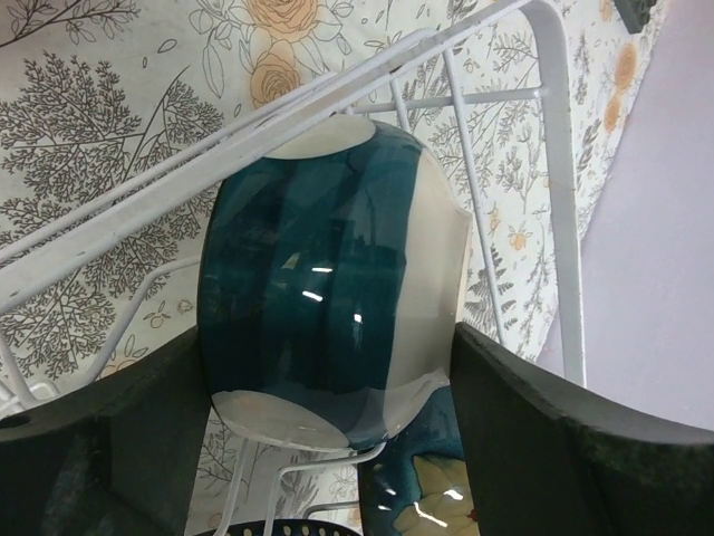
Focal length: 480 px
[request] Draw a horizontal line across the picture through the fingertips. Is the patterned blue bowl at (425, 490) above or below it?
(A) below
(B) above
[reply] (A) below
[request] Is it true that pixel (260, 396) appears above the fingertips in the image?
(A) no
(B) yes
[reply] (A) no
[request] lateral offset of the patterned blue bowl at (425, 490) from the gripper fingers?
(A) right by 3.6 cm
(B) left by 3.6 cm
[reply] (A) right by 3.6 cm
